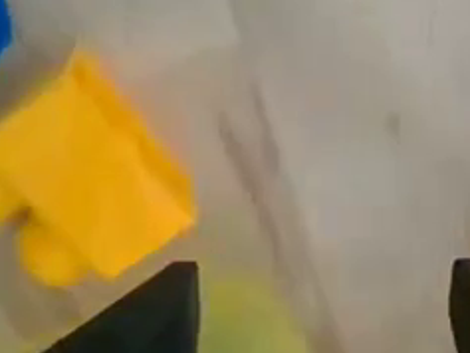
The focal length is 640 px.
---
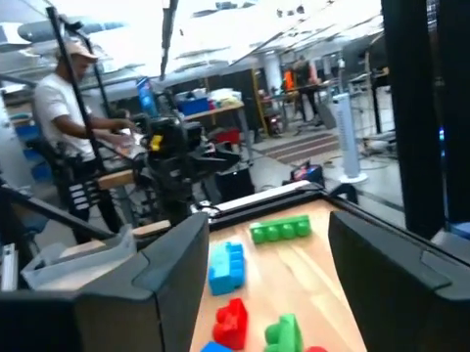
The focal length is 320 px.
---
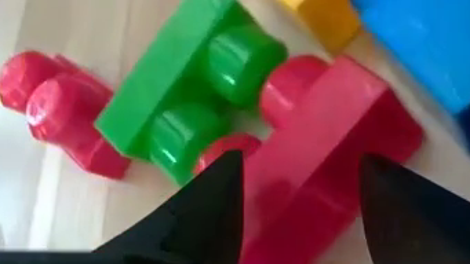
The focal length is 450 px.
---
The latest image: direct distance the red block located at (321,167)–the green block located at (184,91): 5.7 centimetres
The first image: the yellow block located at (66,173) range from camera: 19.8 centimetres
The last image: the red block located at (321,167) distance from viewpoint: 11.2 centimetres
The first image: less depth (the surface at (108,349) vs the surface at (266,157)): the surface at (108,349)
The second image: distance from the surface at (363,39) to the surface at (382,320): 441.0 centimetres
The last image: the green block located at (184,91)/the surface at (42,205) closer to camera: the green block located at (184,91)
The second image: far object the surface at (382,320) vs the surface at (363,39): the surface at (363,39)
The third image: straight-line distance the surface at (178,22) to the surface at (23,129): 13.1 centimetres
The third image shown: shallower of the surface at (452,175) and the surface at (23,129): the surface at (452,175)
